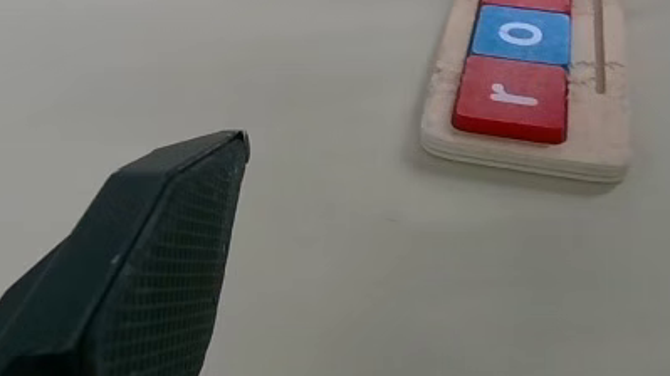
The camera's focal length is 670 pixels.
Can I get the width of the block near (506, 98)?
Answer: 1.3 inches.
